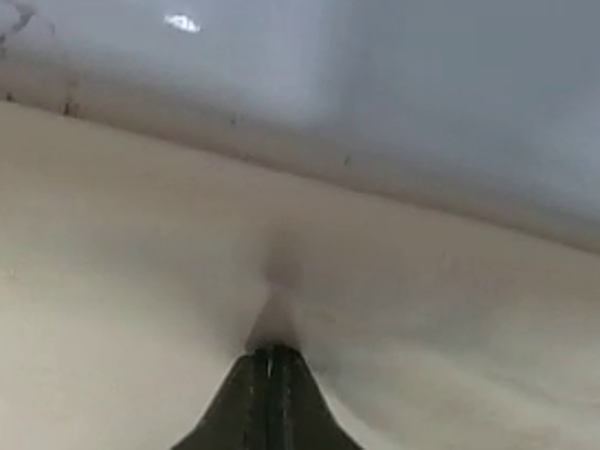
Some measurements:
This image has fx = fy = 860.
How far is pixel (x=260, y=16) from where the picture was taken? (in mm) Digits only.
93
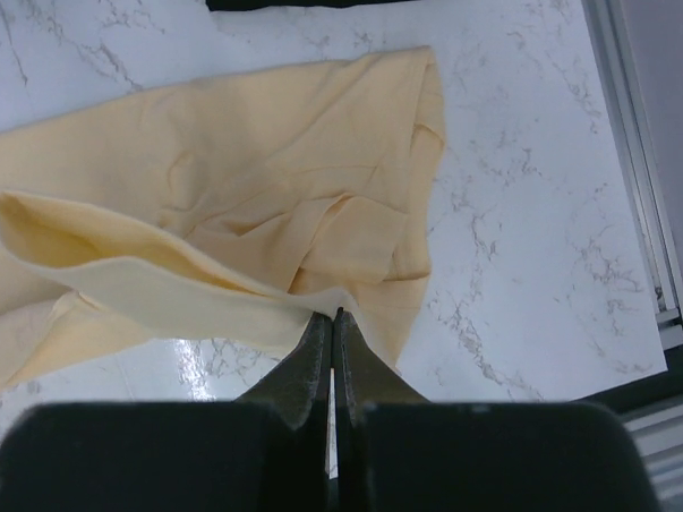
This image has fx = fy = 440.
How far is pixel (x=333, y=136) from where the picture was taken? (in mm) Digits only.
410
